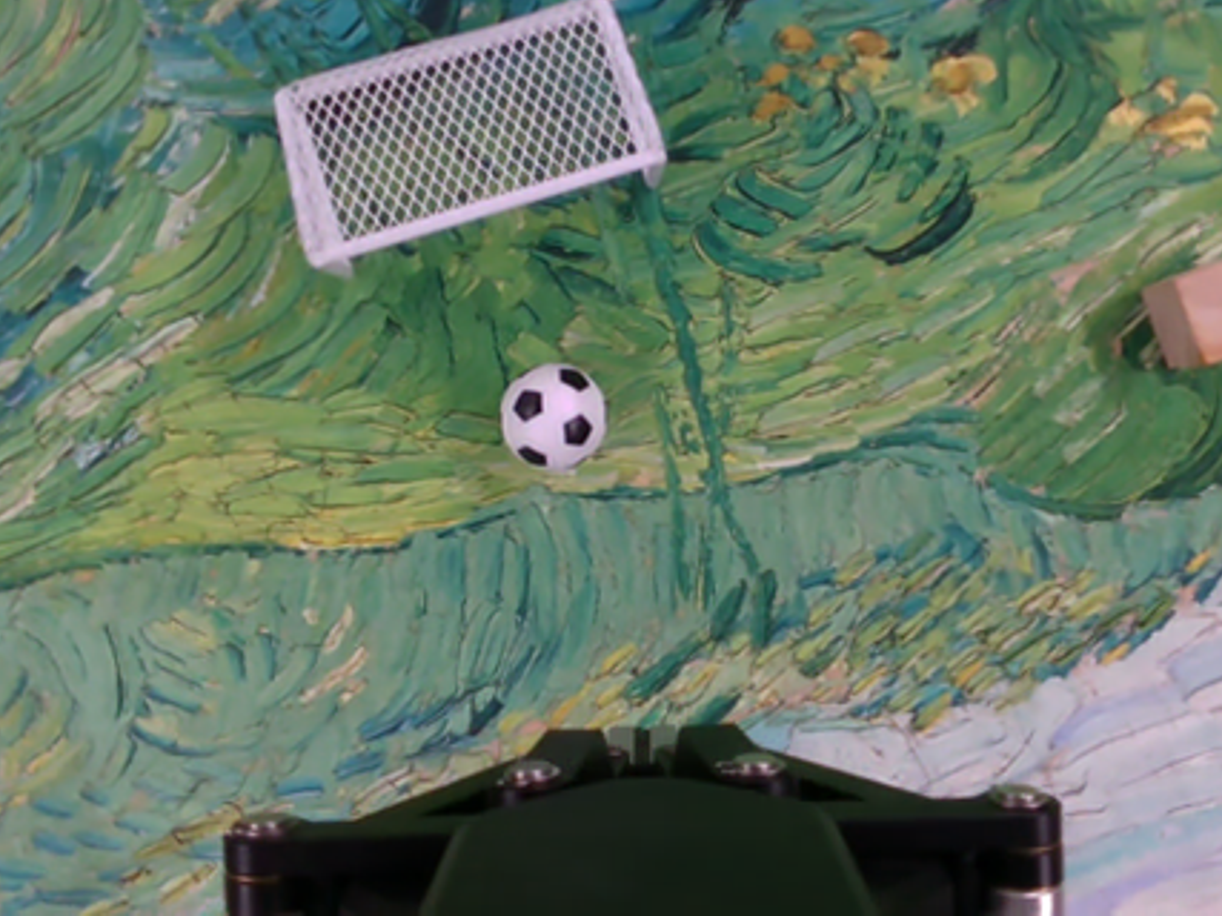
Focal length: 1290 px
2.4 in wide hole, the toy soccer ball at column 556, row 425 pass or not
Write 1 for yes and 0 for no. 1
